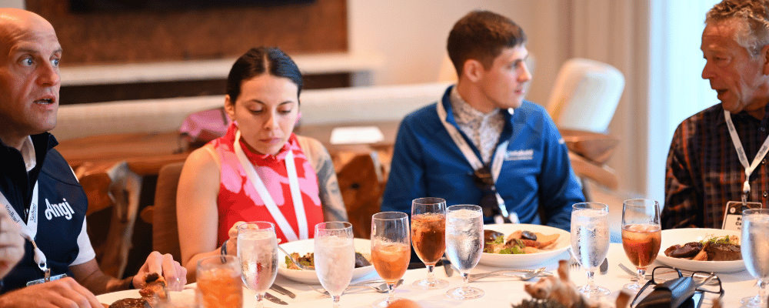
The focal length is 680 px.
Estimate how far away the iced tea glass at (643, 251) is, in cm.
143.4
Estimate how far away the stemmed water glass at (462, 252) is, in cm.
141.3
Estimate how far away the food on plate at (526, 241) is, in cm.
168.8
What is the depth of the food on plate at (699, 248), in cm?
151.1
